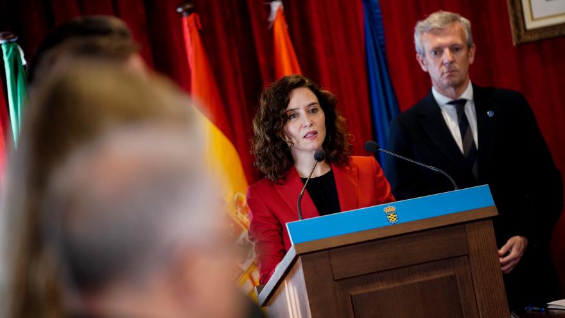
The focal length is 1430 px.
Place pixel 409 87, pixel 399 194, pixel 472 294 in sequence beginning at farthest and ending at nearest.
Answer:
pixel 409 87
pixel 399 194
pixel 472 294

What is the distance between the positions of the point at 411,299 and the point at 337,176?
86.2 inches

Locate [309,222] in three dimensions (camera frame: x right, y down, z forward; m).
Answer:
(0.09, 0.21, 4.75)

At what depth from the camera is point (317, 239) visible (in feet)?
15.6

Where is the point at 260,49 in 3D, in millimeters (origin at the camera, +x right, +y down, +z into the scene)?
(-149, -738, 9609)

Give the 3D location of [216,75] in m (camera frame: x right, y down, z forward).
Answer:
(-0.45, -0.56, 9.58)

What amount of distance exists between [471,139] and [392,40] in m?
2.42

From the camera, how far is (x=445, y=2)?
10.1m

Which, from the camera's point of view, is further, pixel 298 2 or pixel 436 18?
pixel 298 2

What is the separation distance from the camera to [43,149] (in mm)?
813

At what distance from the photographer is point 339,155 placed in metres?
7.12

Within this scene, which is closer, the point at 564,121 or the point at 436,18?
the point at 436,18

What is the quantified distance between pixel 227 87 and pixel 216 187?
28.4ft

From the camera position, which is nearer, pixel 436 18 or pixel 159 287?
pixel 159 287

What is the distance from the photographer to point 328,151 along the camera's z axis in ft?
23.6

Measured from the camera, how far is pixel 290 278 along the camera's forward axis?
5.19 metres

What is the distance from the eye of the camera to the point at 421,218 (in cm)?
491

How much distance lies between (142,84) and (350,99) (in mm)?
8981

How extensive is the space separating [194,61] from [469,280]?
4684 millimetres

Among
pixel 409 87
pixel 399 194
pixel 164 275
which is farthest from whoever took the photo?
pixel 409 87

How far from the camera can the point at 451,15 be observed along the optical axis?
820 cm

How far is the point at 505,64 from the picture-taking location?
10016 millimetres

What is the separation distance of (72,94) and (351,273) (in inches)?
157
